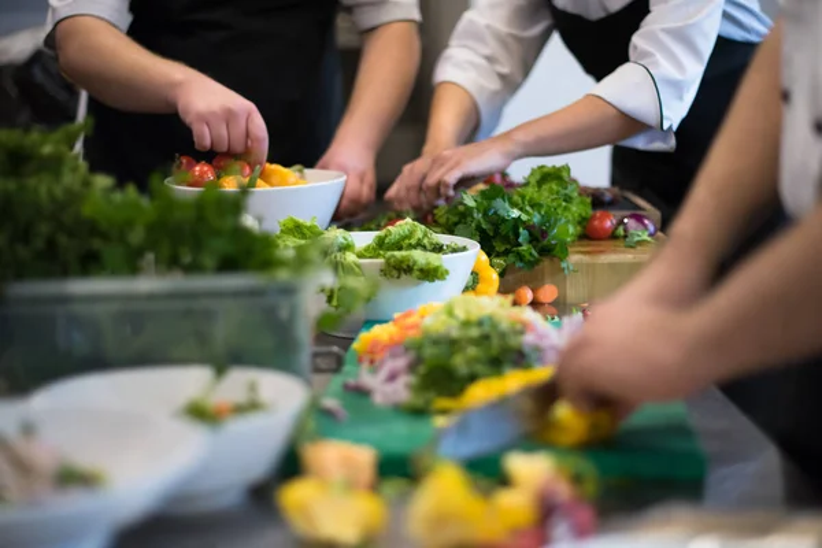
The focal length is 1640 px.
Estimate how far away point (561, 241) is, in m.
2.07
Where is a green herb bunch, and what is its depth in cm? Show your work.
Position in the image: (521, 218)
Edge pixels: (437, 228), (591, 210)
Span in the image = sqrt((591 - 437)^2 + (228 - 210)^2) = 155 px
Actual span ≈ 19.8 cm
Depth = focal length * actual span / span in the image = 1640 * 19.8 / 155 = 209.5 cm
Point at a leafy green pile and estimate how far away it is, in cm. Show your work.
Position in the image: (385, 245)
Edge pixels: (277, 244), (465, 250)
Span in the image = sqrt((465 - 277)^2 + (250 - 244)^2) = 188 px
Actual span ≈ 21.2 cm
Depth = focal length * actual span / span in the image = 1640 * 21.2 / 188 = 184.9 cm
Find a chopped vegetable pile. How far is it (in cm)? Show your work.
Position in the image: (454, 350)
Edge pixels: (350, 385), (580, 319)
Span in the image = sqrt((580 - 350)^2 + (385 - 319)^2) = 239 px
Actual span ≈ 21.9 cm
Depth = focal length * actual span / span in the image = 1640 * 21.9 / 239 = 150.3 cm
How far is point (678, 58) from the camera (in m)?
2.28
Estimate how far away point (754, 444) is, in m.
1.44
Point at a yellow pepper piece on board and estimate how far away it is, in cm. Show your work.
Position in the image: (493, 389)
Edge pixels: (434, 408), (552, 369)
Span in the image = sqrt((552 - 434)^2 + (408 - 369)^2) = 124 px
Actual span ≈ 10.8 cm
Depth = focal length * actual span / span in the image = 1640 * 10.8 / 124 = 142.8 cm
